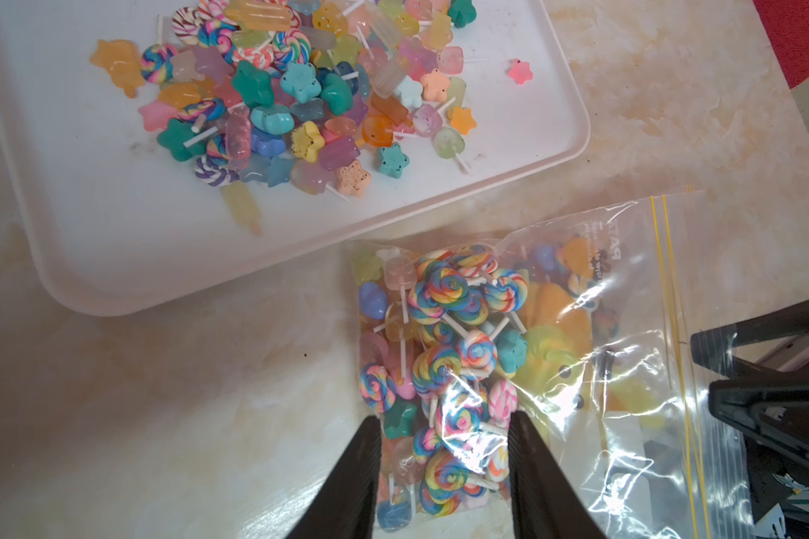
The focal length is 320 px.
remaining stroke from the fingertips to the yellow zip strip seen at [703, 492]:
3.5 cm.
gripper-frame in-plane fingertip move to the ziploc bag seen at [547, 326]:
6.7 cm to the right, then 4.2 cm down.
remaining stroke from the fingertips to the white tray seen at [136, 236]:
10.7 cm.
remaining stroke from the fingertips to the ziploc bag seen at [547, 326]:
9.4 cm.
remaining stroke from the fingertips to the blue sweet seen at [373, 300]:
9.5 cm.
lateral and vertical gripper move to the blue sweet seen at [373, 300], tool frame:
3.9 cm to the left, then 2.4 cm down.
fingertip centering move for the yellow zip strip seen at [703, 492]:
14.2 cm to the right, then 9.9 cm down.
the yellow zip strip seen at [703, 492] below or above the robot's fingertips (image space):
Below.
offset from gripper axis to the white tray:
17.7 cm to the left, then 0.9 cm up.
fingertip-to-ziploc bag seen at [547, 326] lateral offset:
6.7 cm to the right.
